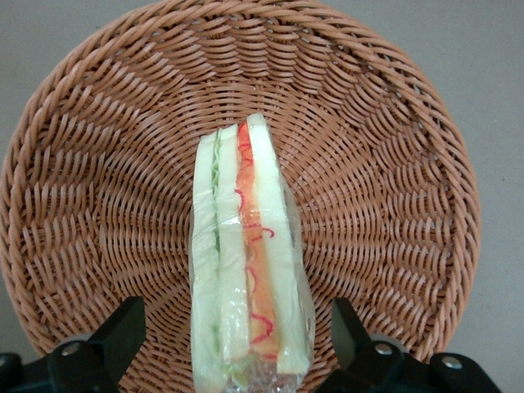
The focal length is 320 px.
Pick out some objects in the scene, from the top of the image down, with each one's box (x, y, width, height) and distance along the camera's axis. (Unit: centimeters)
1. brown wicker basket: [0, 0, 480, 392]; 23.3 cm
2. wrapped sandwich: [190, 114, 124, 279]; 12.9 cm

